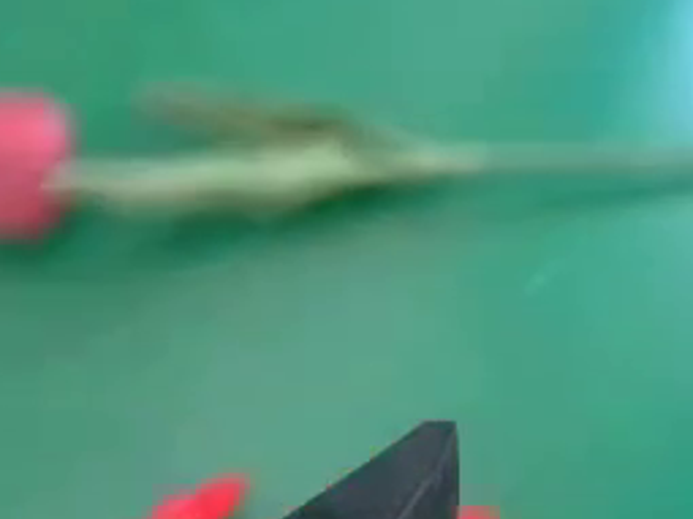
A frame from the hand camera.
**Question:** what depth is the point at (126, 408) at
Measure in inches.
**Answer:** About 9.8 in.

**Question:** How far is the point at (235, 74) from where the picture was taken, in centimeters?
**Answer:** About 30.0 cm.

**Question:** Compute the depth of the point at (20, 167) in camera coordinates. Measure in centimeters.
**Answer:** About 24.7 cm.

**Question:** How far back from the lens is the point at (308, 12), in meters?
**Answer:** About 0.314 m.

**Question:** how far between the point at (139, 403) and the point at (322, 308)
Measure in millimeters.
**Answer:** About 56 mm.

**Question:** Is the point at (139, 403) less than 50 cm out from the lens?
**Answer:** Yes.

